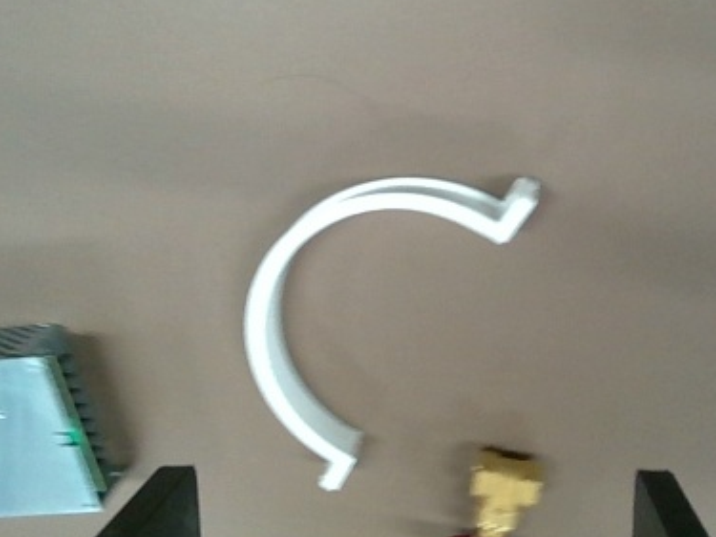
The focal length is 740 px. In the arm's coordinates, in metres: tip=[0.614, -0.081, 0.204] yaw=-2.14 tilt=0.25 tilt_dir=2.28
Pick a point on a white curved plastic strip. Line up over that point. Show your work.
White curved plastic strip: at (491, 216)
Where the gripper would land: (468, 234)
Error right in the picture: about 0.011 m
Error up in the picture: about 0.006 m
Picture right, in the arm's axes = (cos(yaw), sin(yaw)) = (cos(-2.14), sin(-2.14)) = (-0.539, -0.842)
Picture up, in the arm's axes = (-sin(yaw), cos(yaw)) = (0.842, -0.539)
Move = error right * picture right + error up * picture up = 0.011 * (-0.539, -0.842) + 0.006 * (0.842, -0.539) = (-0.001, -0.012) m
New position = tip + move = (0.614, -0.081) + (-0.001, -0.012) = (0.613, -0.093) m
Distance to move = sqrt((-0.001)^2 + (-0.012)^2) = 0.012 m
Lined up to begin with (within 0.02 m)? 0.012 < 0.02, so yes
